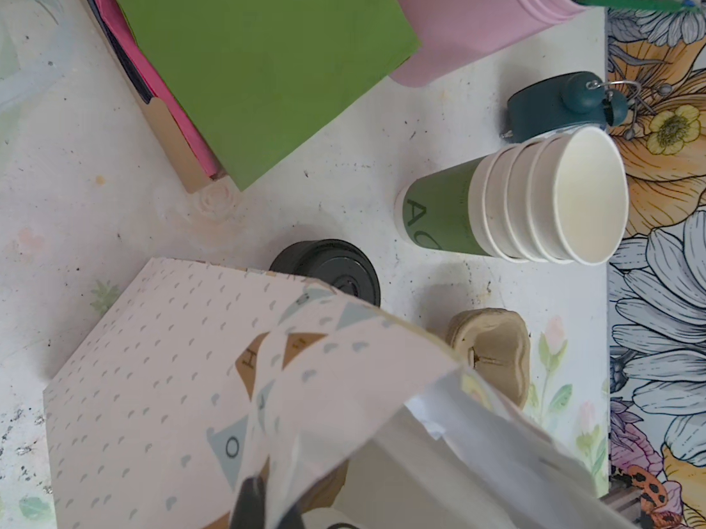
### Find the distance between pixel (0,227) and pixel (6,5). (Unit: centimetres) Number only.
13.6

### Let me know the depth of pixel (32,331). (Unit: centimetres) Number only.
25.3

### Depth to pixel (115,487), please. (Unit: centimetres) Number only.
14.2

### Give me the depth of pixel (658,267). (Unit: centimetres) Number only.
71.6

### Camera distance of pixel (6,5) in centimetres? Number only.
24.0

